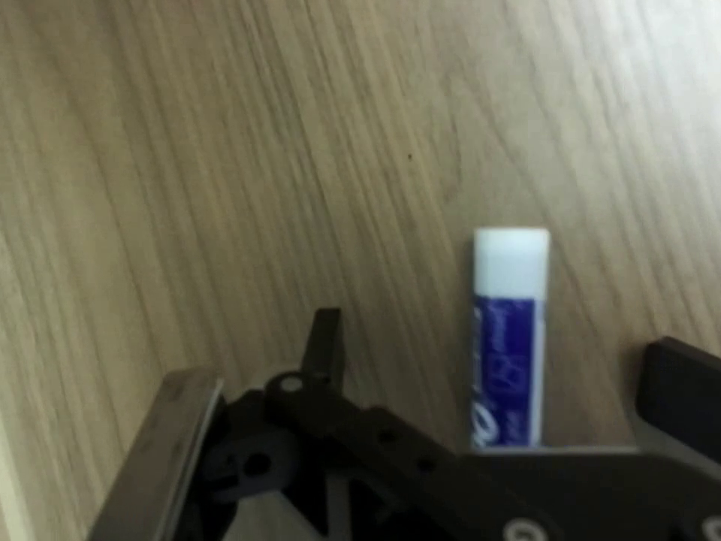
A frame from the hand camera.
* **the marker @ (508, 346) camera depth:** 143 millimeters
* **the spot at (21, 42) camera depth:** 201 millimeters
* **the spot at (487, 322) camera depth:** 145 millimeters
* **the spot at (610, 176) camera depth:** 143 millimeters
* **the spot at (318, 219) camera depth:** 169 millimeters
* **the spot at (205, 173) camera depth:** 179 millimeters
